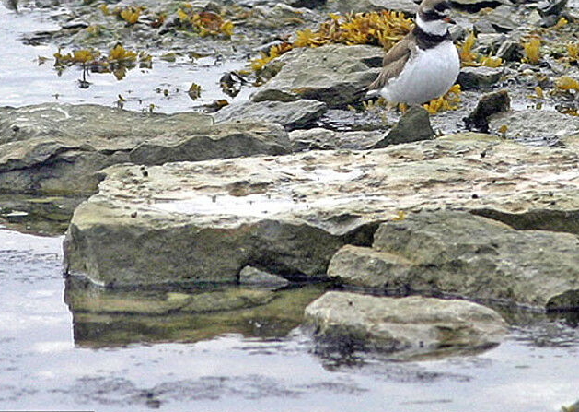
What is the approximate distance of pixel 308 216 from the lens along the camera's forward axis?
349 inches

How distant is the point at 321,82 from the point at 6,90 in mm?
3742

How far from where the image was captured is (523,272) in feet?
26.7

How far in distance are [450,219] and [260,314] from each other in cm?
136

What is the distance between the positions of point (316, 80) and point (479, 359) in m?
7.13

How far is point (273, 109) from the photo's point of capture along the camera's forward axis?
43.3 feet

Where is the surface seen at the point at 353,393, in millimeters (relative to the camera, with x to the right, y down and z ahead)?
(312, 917, 6902)

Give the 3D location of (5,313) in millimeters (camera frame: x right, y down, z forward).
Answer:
(-1673, 635, 8278)

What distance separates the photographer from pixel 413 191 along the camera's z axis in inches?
368

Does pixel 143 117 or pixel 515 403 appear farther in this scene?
pixel 143 117

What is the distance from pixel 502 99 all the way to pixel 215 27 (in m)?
5.71

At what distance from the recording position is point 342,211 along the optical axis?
29.2 feet

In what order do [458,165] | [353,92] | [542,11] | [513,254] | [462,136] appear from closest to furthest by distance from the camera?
[513,254], [458,165], [462,136], [353,92], [542,11]

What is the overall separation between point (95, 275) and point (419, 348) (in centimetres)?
232

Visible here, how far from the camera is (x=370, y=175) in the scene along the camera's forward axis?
9721 mm

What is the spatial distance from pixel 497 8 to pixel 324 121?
5.16 metres

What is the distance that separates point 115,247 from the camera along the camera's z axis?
8575mm

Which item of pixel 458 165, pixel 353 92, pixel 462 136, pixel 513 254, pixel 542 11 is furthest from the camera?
pixel 542 11

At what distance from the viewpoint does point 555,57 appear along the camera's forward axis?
1548cm

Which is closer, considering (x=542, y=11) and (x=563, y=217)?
(x=563, y=217)

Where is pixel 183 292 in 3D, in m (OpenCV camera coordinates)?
(-0.64, 0.53, 8.53)

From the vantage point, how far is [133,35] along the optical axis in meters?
18.1

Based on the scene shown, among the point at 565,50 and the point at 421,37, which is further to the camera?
the point at 565,50
